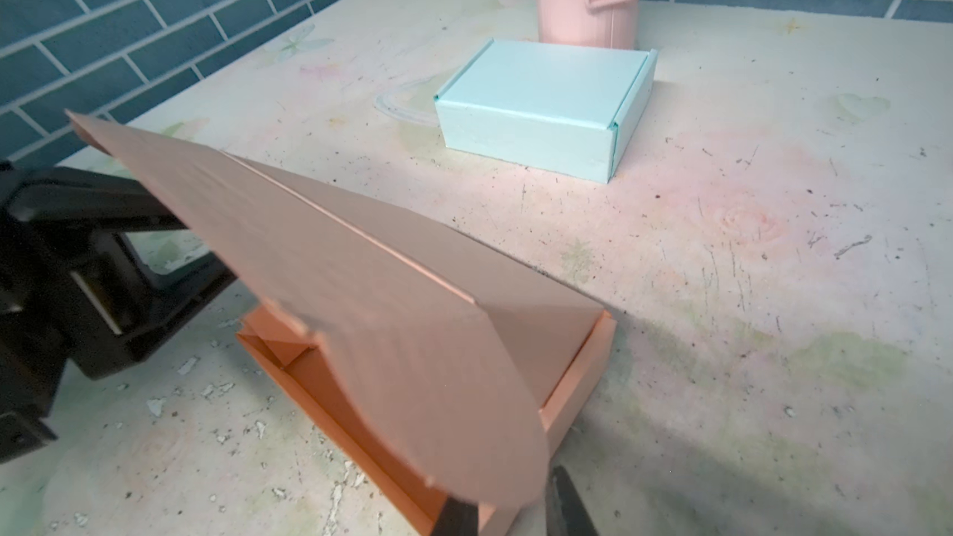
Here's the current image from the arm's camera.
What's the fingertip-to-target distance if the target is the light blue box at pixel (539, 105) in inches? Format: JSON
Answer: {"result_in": 9.9}
